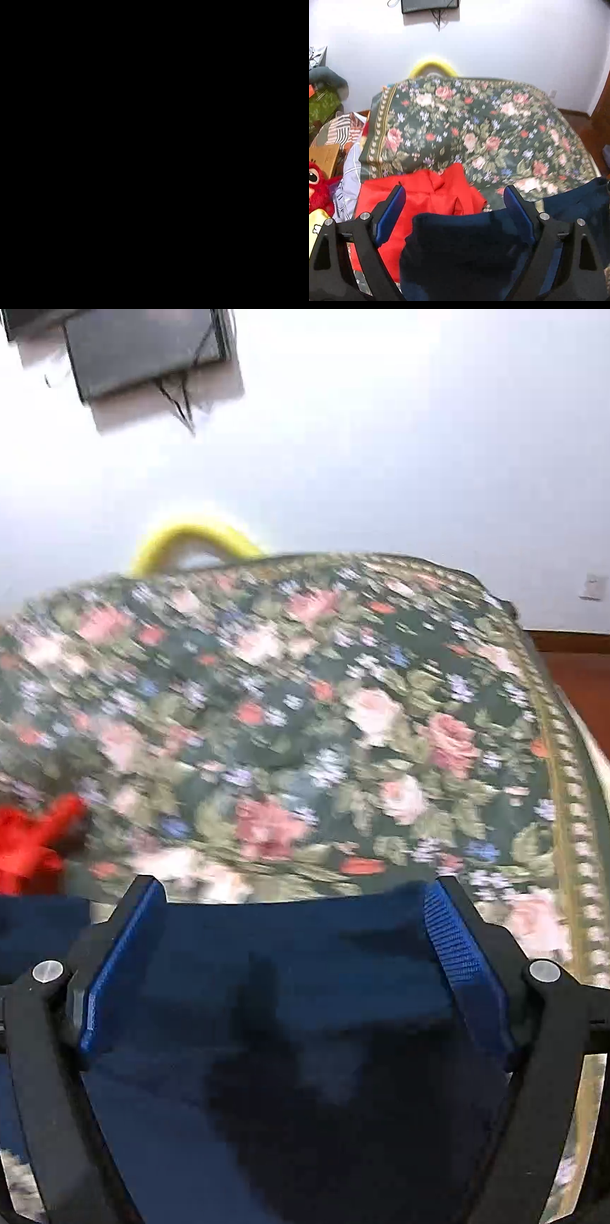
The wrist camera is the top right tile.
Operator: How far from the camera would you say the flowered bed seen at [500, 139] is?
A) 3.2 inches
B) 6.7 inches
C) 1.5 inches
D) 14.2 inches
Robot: D
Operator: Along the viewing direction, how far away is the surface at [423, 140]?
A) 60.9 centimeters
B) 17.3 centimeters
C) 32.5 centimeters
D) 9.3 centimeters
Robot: C
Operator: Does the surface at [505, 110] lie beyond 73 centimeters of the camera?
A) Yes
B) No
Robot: B
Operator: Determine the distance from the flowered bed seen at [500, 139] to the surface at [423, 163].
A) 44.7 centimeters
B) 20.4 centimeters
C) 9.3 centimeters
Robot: B
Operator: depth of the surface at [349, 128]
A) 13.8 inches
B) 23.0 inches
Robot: B
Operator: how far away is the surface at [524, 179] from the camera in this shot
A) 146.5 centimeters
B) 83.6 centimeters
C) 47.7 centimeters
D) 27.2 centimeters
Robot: D
